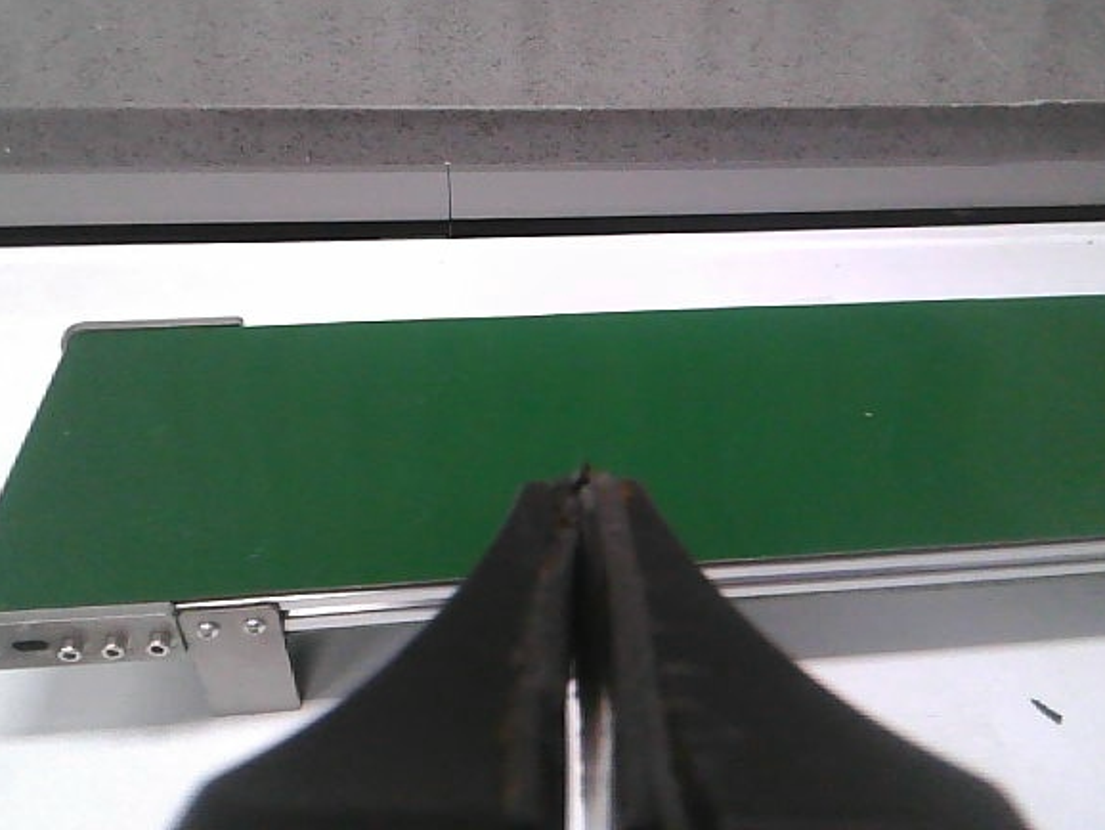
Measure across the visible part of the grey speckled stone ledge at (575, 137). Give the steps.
Real size ~ 3.5 cm
Endpoints: (575, 110), (575, 164)
Size in pixels = 164 - 110 = 54 px
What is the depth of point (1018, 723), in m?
0.380
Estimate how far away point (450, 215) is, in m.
0.618
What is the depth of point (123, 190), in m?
0.579
